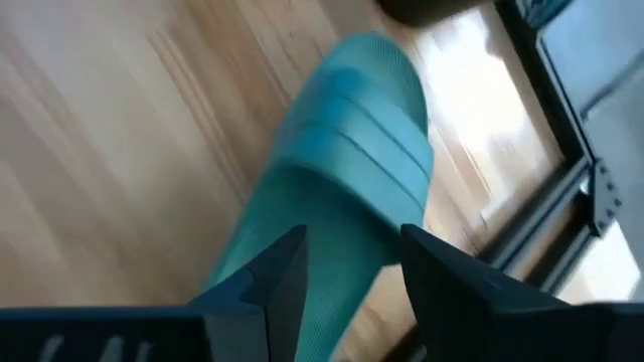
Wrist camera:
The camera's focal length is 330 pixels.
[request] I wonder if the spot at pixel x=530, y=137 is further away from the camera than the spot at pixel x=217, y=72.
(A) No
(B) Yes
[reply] (B)
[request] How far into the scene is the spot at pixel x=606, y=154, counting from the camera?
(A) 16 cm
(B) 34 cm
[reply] (B)
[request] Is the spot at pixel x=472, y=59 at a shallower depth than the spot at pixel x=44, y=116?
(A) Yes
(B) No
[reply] (B)
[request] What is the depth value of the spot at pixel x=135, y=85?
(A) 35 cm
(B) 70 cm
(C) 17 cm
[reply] (C)
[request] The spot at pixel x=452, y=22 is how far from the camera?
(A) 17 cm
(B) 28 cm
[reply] (B)
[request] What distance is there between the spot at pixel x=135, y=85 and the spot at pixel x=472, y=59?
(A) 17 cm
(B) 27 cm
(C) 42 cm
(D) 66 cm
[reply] (B)
